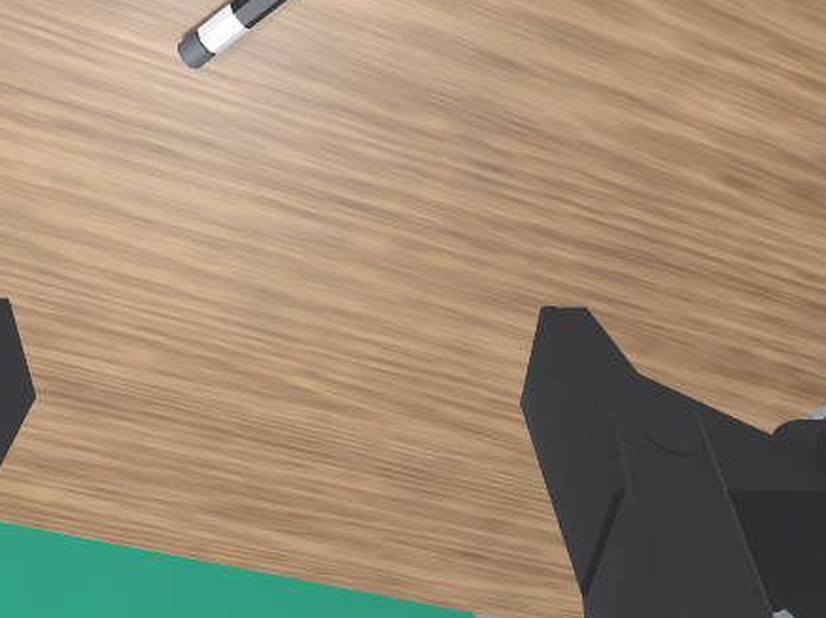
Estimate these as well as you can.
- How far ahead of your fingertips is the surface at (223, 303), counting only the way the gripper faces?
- The approach depth from the fingertips to the surface at (223, 303) is about 20.1 centimetres.
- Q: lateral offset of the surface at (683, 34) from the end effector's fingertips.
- To be in line with the surface at (683, 34), the fingertips should slide 13.4 centimetres to the right.
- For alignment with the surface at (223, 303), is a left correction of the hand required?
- yes
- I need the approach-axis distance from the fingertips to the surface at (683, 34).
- Depth-wise, along the approach, the surface at (683, 34) lies in front of the fingers by 19.7 centimetres.
